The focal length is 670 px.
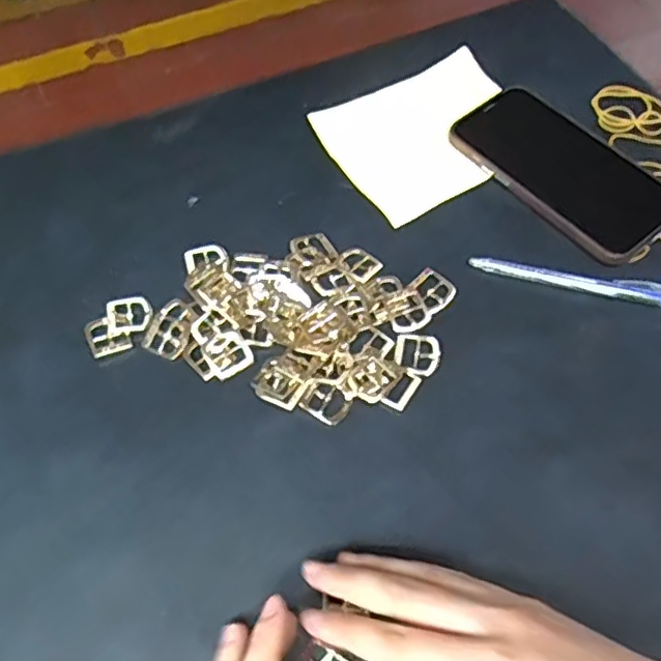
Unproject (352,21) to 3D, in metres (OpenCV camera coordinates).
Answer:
(0.062, -0.864, 1.867)

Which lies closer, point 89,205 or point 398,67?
point 89,205

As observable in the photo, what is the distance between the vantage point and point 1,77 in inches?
60.59

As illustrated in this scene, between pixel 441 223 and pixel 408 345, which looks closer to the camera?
pixel 408 345

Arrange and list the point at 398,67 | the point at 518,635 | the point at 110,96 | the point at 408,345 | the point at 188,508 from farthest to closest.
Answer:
the point at 110,96
the point at 398,67
the point at 408,345
the point at 188,508
the point at 518,635

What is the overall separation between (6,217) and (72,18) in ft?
5.207

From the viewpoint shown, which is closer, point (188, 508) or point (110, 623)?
point (110, 623)

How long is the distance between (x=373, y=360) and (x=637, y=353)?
162 millimetres

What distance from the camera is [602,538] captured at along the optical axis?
352 millimetres

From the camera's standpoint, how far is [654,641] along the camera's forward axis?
0.329 m

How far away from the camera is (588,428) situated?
1.244 ft

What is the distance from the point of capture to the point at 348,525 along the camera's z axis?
361 millimetres

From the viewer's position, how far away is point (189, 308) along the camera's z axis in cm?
41.8

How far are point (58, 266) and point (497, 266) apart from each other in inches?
11.31

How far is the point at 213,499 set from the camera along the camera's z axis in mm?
365

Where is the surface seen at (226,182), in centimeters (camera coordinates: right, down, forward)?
(-7.5, -10.6, 47.9)

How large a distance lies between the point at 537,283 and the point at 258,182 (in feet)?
0.675

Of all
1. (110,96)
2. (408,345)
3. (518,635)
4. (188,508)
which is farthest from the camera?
(110,96)

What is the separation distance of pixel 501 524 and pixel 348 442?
9.3 cm

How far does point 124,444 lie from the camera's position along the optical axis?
37.7 cm

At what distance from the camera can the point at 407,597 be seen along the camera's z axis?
0.300 meters

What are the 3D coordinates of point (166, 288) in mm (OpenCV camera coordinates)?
(-106, -27, 431)

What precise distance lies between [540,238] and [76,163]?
0.331m
